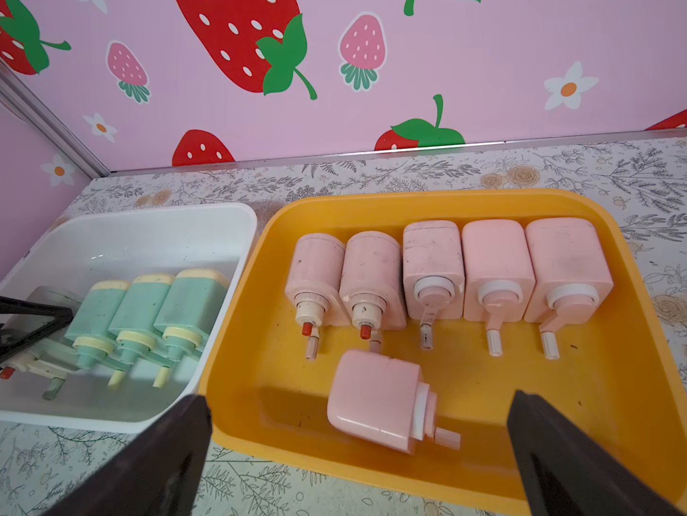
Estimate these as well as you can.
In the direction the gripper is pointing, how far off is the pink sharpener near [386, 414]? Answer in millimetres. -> 82 millimetres forward.
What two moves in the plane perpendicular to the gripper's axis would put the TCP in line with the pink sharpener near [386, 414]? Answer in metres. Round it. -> It's 0.02 metres to the right and 0.11 metres down in the gripper's frame.
